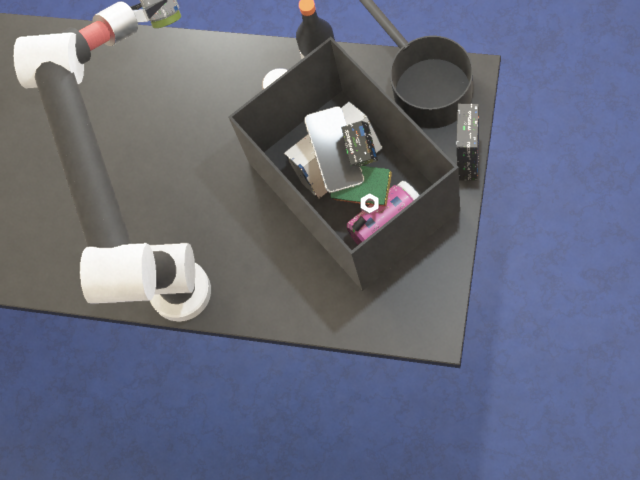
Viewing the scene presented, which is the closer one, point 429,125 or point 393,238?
point 393,238

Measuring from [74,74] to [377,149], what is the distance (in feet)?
2.098

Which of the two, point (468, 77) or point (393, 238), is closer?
point (393, 238)

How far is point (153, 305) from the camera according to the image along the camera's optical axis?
241.8 centimetres

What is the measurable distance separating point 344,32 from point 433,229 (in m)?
1.420

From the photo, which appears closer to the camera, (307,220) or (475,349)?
(307,220)

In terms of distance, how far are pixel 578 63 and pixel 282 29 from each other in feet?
2.978

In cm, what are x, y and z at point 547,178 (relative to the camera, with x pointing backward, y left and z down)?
(-343.4, -65.2, -17.6)

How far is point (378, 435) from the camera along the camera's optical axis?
323.8cm

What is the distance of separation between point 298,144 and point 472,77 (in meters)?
0.379

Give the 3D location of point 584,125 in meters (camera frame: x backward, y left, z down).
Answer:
(-3.476, -0.768, -0.332)

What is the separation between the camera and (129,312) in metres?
2.455

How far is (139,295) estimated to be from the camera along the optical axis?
6.482 ft

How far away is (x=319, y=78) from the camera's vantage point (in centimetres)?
245.6

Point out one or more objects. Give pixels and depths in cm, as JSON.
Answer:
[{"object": "box", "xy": [359, 143], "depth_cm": 228.0}, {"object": "pot", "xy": [427, 75], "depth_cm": 255.2}]

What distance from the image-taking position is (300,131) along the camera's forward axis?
2.545 m

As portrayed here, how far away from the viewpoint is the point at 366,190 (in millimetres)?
2346

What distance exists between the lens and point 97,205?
6.680 feet
